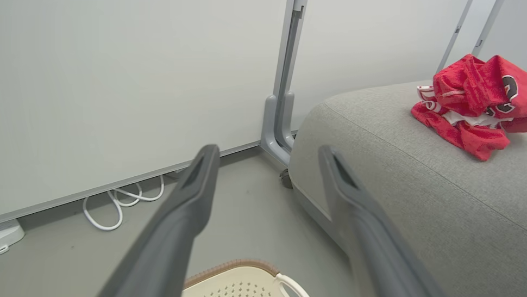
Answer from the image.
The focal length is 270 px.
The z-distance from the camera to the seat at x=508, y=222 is 0.334 metres.
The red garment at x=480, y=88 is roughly 0.164 metres across.
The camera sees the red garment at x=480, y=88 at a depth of 0.410 metres.
